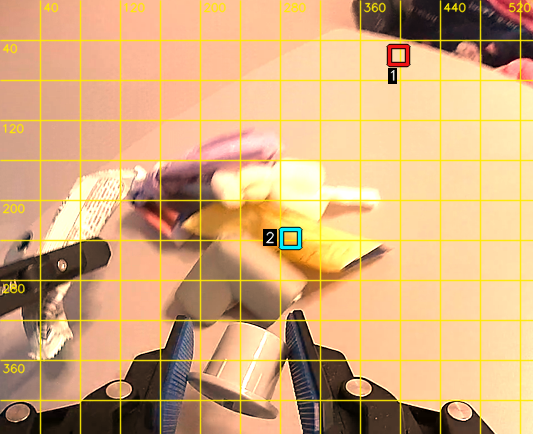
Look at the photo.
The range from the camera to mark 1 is 37.9 centimeters.
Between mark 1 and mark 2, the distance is 31.6 centimeters.
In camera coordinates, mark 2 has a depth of 21.0 centimeters.
